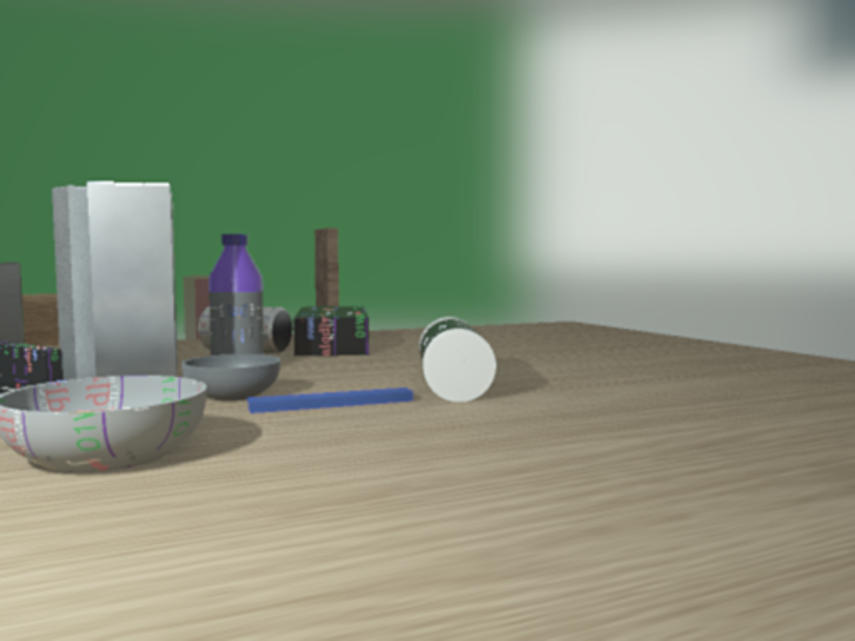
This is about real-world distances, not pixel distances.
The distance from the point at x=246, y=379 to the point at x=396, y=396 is 14 cm.
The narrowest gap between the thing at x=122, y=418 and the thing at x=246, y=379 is 9 cm.
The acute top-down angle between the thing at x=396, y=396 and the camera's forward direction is 70 deg.
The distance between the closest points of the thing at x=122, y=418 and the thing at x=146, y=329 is 12 cm.
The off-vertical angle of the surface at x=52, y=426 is 5 deg.
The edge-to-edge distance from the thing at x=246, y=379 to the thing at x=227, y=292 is 7 cm.
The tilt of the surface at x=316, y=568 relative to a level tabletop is 0 deg.
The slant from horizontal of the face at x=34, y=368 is 90 deg.
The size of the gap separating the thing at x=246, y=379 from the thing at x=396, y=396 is 2 cm.
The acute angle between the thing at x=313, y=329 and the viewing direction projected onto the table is 7 deg.
